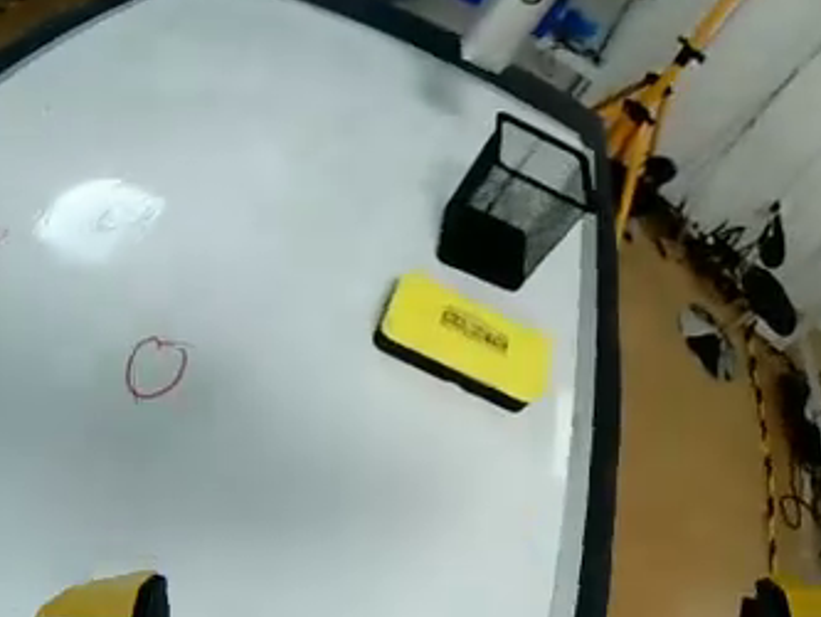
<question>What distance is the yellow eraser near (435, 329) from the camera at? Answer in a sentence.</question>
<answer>Seen from the camera, the yellow eraser near (435, 329) lies at a depth of 0.310 m.</answer>
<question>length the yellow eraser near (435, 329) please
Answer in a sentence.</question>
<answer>End to end, the yellow eraser near (435, 329) spans about 0.109 m.</answer>
